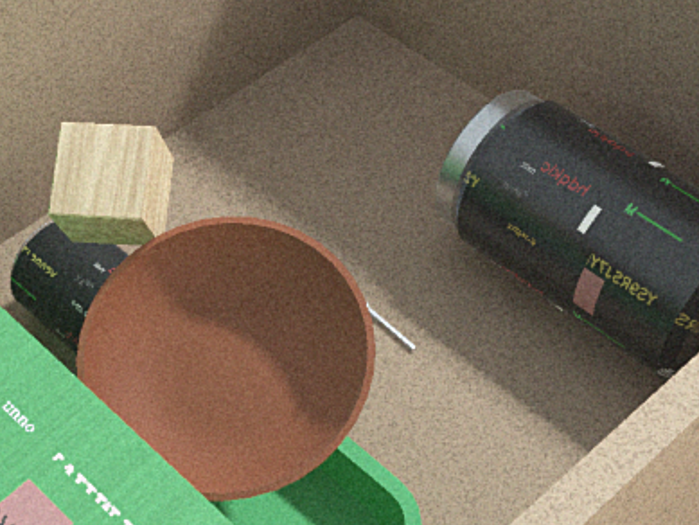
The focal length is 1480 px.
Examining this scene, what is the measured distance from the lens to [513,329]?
74.1cm

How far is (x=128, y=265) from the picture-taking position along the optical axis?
1.945 feet

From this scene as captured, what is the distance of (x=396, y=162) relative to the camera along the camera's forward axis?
32.24 inches

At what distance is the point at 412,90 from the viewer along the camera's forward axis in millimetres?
859

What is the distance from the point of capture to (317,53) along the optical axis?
88.0cm

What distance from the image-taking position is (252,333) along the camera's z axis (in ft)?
1.983

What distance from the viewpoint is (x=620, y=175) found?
0.696 m

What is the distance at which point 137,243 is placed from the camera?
23.95 inches

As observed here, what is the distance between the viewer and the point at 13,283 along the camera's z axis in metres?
0.710
